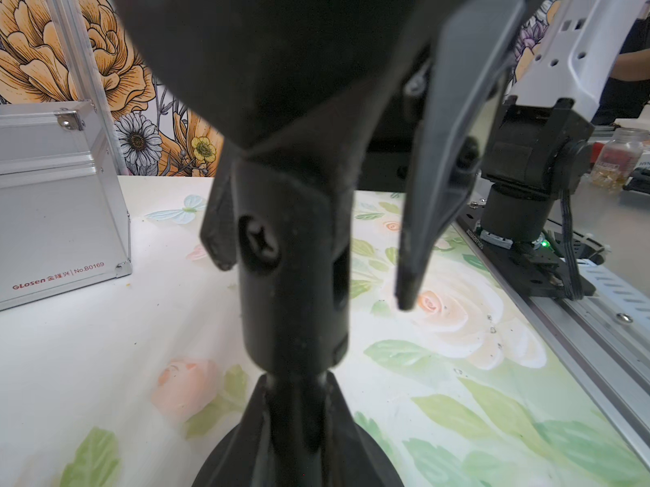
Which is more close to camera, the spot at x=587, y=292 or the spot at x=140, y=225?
the spot at x=587, y=292
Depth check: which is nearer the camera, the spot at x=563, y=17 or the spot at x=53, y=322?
the spot at x=53, y=322
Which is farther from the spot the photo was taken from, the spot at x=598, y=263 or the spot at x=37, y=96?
the spot at x=37, y=96
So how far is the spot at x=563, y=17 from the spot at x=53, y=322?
approximately 55.5 centimeters
